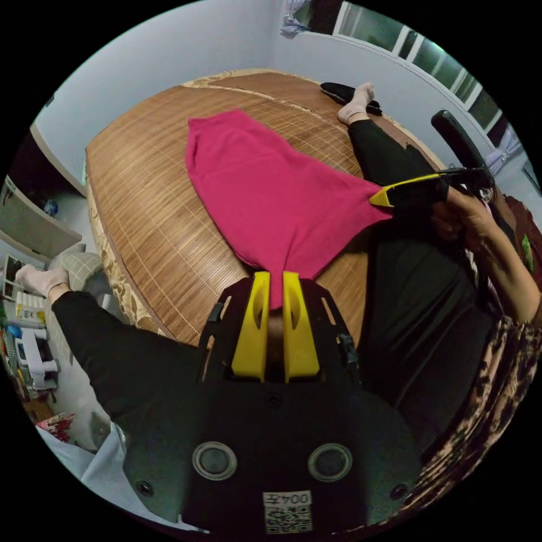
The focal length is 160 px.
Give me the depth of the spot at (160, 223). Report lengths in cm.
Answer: The depth is 35.7 cm.
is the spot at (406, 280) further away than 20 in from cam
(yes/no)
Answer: no
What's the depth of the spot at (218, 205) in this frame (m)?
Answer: Its depth is about 0.364 m.
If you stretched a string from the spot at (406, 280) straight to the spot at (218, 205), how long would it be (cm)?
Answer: ~47.9 cm
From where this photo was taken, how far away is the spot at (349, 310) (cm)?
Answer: Somewhere near 37.2 cm.
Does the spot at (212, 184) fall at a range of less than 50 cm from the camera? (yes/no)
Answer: yes
